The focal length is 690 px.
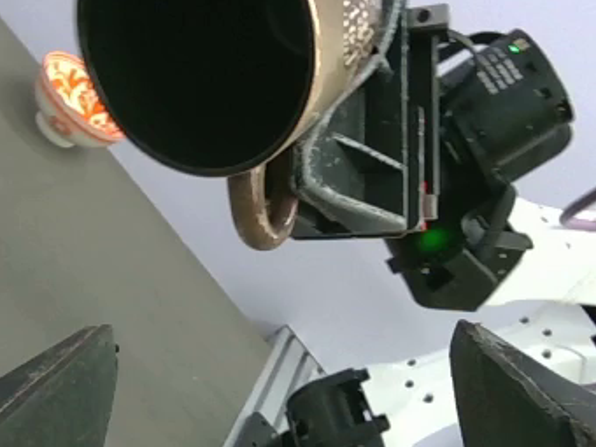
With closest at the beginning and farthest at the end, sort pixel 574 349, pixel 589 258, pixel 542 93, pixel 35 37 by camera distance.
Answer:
1. pixel 542 93
2. pixel 589 258
3. pixel 574 349
4. pixel 35 37

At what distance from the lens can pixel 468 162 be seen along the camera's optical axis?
1.180 ft

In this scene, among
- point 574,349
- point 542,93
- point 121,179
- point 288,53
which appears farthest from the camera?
point 121,179

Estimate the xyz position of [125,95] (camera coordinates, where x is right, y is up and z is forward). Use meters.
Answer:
(-0.045, 0.033, 0.178)

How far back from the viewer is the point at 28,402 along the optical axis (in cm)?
9.8

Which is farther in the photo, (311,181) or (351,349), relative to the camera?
(351,349)

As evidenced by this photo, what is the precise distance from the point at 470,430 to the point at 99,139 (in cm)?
63.3

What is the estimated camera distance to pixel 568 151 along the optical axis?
0.791 m

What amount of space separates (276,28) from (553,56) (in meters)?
0.621

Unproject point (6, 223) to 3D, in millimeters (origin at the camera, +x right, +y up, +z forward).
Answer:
(-250, 0, 576)

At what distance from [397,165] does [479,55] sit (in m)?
0.118

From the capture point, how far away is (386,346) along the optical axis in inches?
35.83

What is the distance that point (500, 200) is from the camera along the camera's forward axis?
14.84 inches

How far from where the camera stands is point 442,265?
1.232ft

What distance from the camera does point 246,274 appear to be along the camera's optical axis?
0.893m

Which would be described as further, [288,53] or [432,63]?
[432,63]

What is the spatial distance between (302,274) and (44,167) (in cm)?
35.3

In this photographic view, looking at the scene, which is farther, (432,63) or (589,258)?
(589,258)

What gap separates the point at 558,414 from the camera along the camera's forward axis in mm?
92

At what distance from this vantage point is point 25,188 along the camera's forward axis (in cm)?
63.1

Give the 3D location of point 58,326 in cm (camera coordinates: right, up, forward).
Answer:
(-19.6, -8.5, 55.1)

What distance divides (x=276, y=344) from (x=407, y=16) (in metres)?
0.628

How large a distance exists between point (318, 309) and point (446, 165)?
0.549 metres
